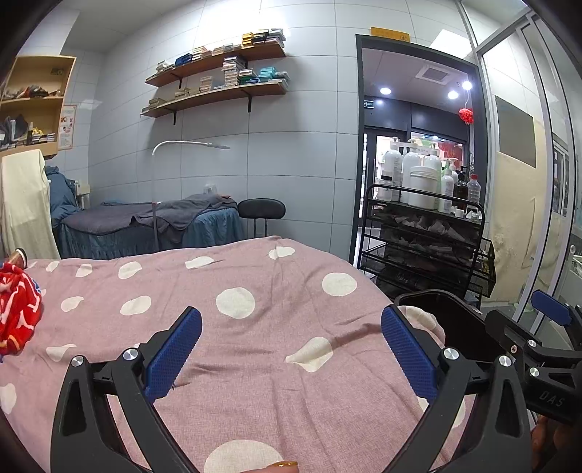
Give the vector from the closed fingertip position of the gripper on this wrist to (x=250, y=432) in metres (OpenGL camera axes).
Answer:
(-0.035, -0.125, -0.007)

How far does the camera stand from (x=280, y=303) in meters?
0.387

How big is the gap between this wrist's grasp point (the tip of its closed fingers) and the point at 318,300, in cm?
26.2

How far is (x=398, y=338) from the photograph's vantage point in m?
0.088

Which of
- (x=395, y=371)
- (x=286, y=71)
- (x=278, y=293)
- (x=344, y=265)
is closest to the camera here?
(x=395, y=371)

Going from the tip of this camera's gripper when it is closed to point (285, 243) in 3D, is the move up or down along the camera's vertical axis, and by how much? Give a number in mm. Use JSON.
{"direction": "up", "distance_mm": 35}

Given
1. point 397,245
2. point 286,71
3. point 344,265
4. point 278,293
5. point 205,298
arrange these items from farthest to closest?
point 286,71
point 397,245
point 344,265
point 278,293
point 205,298

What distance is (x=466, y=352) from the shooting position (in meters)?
0.374

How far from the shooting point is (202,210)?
1066mm

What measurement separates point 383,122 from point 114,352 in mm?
4777

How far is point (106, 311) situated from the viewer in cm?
30.1

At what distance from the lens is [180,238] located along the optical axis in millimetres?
933

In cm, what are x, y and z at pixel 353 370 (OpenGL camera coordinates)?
(6.6, -13.7, -20.8)

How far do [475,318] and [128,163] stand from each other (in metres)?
2.599

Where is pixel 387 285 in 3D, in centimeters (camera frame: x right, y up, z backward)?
(40.3, -17.2, -87.1)

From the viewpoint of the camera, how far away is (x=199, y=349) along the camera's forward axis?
23.8 cm

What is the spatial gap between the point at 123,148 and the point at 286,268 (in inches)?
90.74

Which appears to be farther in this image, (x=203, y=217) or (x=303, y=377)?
(x=203, y=217)

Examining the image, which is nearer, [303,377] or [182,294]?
[303,377]

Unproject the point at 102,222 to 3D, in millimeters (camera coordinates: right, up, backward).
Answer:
(-1232, 144, -1058)

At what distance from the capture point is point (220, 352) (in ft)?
0.821

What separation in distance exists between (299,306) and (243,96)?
1.493 metres

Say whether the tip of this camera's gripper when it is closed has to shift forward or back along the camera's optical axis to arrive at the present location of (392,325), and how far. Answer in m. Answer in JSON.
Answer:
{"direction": "back", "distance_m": 0.035}

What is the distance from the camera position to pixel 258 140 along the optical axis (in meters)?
1.382

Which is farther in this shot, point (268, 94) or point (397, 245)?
point (268, 94)

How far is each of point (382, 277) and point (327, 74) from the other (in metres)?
1.296

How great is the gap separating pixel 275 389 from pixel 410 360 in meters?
0.166
